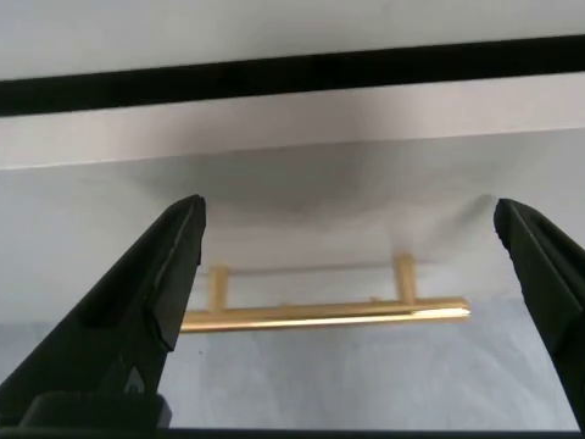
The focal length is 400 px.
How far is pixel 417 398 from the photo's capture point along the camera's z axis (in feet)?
1.828

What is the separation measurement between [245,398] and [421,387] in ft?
0.818

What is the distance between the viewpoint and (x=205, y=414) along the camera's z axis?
23.56 inches

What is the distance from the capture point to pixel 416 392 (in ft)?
1.834

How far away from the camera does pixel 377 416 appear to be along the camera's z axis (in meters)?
0.576

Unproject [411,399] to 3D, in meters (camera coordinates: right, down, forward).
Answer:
(0.171, 0.259, 0.559)

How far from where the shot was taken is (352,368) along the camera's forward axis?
568mm

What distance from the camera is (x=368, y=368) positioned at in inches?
22.42

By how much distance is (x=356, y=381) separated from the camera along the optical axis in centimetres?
56.7

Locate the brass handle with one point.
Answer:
[326, 314]

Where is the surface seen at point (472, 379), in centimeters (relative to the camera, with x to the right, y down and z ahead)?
(25.1, 22.4, 53.6)

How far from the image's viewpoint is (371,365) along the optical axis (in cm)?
57.0
